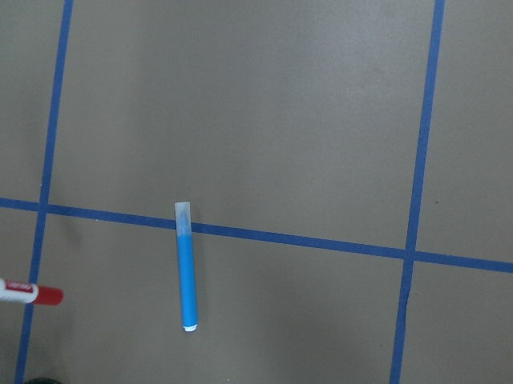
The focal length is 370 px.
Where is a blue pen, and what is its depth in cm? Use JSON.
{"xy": [182, 208], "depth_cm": 38.3}
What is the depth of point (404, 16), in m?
0.39
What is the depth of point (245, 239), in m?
0.39
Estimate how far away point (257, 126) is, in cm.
39.3
